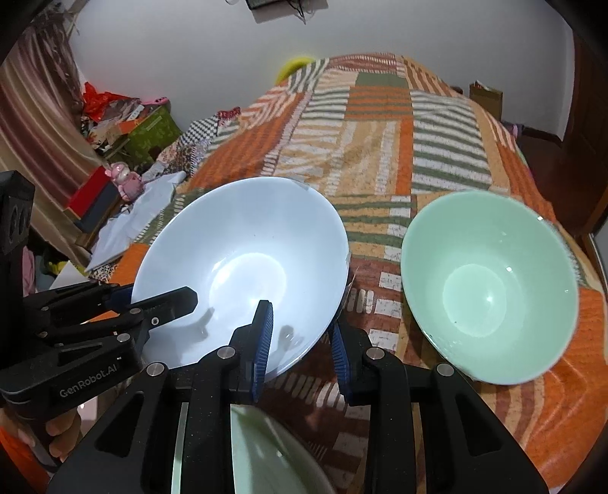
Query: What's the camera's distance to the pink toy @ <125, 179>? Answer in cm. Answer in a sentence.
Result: The depth of the pink toy @ <125, 179> is 77.9 cm.
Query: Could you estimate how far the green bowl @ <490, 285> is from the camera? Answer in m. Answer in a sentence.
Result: The green bowl @ <490, 285> lies at roughly 0.140 m from the camera.
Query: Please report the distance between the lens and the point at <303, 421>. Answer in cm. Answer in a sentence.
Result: Along the camera's viewing axis, the point at <303, 421> is 11.8 cm out.
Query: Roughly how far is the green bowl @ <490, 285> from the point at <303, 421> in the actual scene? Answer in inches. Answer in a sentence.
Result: The distance of the green bowl @ <490, 285> from the point at <303, 421> is about 6.8 in.
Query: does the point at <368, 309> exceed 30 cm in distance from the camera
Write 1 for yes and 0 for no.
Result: 0
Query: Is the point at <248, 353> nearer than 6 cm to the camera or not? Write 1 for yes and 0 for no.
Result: 0
